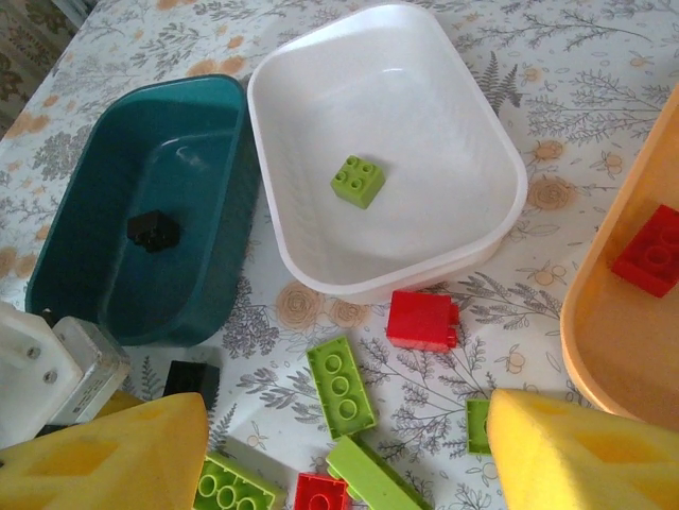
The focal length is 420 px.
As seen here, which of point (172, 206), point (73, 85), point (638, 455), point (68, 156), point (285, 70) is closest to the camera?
point (638, 455)

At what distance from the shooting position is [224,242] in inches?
12.19

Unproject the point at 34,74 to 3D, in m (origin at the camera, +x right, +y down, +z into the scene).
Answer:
(-0.483, -0.281, 0.642)

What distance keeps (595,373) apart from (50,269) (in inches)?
16.13

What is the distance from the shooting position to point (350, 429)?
0.270m

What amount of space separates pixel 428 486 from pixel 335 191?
225mm

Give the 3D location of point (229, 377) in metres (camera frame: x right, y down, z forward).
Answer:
(-0.087, 0.095, 0.319)

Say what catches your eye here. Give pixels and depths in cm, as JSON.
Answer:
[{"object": "black lego", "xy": [154, 228], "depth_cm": 35.7}, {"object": "orange container", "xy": [594, 319], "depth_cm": 26.0}, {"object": "white container", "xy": [308, 96], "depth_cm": 39.6}, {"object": "teal container", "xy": [74, 228], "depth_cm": 36.1}, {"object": "red lego", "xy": [422, 321], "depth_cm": 26.4}, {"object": "lime lego", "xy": [358, 181], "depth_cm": 32.8}]

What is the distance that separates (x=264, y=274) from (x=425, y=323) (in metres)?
0.148

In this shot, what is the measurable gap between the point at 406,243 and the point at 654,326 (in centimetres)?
16.6

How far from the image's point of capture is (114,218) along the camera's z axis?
0.398 metres

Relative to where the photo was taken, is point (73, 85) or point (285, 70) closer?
point (285, 70)

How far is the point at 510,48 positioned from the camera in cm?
37.3

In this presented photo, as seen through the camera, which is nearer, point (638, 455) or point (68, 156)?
point (638, 455)

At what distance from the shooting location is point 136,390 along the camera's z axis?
1.105 ft

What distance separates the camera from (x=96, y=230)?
37.9 cm

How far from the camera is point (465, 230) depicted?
0.310 meters

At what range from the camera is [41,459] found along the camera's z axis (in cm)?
6.5
